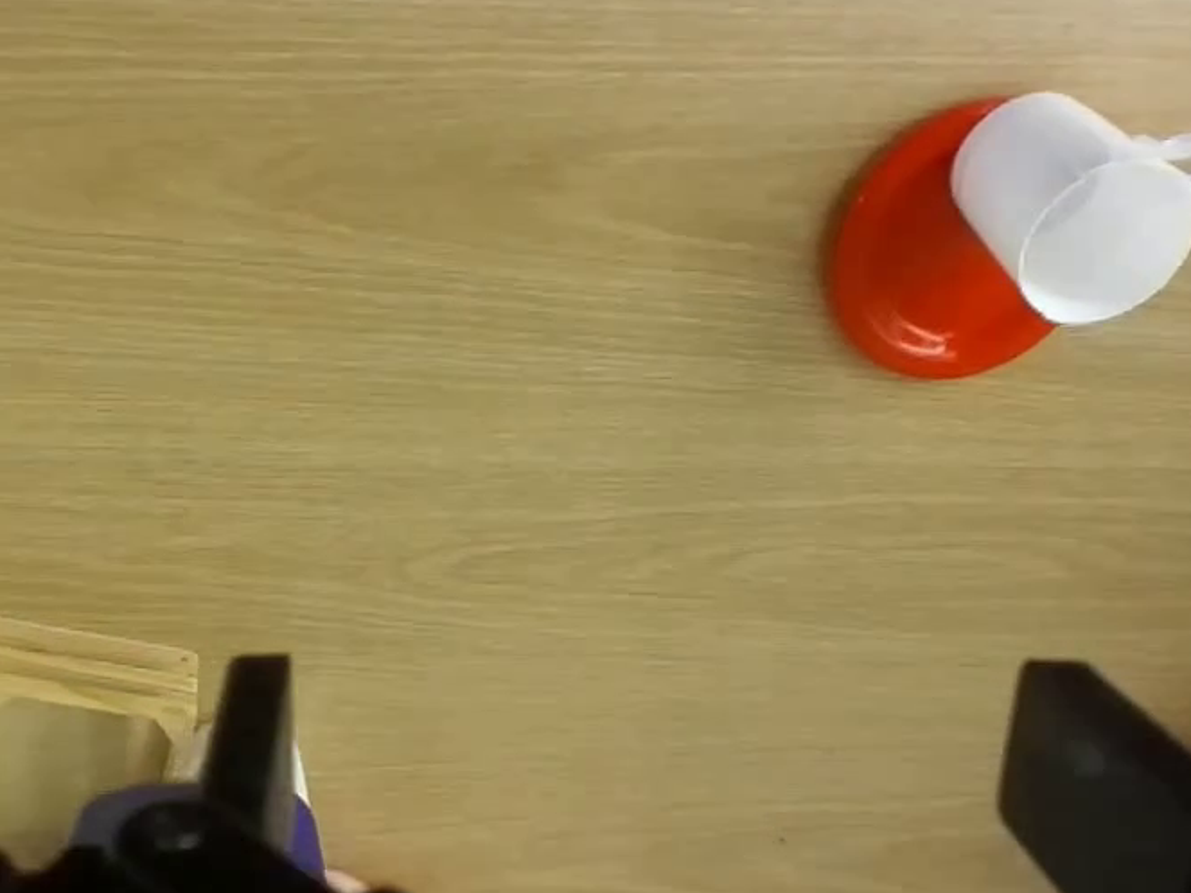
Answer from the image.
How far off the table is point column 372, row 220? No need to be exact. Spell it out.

zero millimetres

